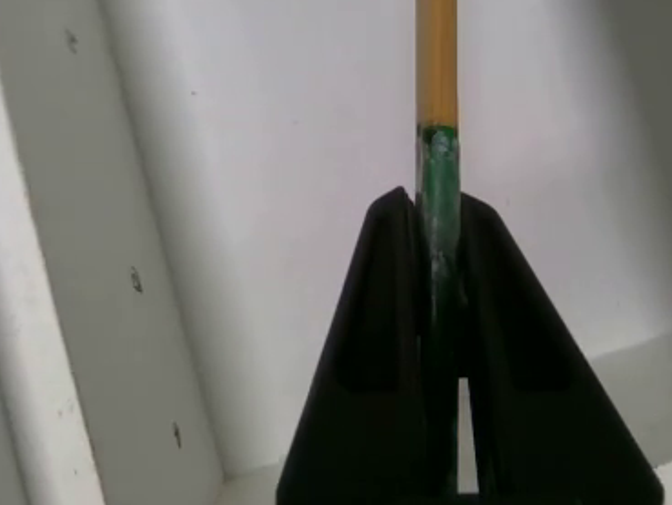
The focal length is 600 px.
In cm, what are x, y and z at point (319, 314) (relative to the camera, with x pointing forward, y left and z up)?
(28.9, 0.7, -3.0)

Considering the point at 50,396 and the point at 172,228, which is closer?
the point at 50,396

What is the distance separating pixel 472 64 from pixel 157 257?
175 millimetres

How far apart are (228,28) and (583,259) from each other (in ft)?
0.685

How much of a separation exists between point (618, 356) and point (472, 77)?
0.493 ft

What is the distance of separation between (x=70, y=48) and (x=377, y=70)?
0.440 feet

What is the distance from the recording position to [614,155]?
0.905 feet

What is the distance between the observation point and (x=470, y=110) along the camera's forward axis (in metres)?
0.284

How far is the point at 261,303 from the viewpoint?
293 millimetres

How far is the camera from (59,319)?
168 mm

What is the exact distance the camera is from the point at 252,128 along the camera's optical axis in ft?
0.967

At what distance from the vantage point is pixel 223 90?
29.6 cm

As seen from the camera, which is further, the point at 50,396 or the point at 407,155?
the point at 407,155

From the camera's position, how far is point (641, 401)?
0.210 metres

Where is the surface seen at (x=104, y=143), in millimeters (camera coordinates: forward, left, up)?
(246, 92, 44)

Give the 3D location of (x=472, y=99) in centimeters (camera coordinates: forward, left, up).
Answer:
(28.4, -6.7, 7.5)

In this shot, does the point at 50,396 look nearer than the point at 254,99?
Yes

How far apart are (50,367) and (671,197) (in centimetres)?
26.7

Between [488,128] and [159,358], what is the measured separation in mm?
181

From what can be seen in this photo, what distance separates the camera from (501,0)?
0.928ft

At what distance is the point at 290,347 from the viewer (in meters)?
0.291
